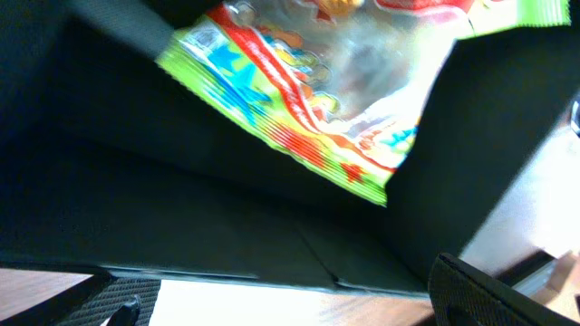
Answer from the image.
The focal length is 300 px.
The distance separating the matte dark square cardboard box at (130, 141) from the fingertips is ten centimetres.
Expressed in the hand's own frame, the displacement to the candy packet at (314, 69) is one centimetre to the right, five centimetres up and seven centimetres forward.
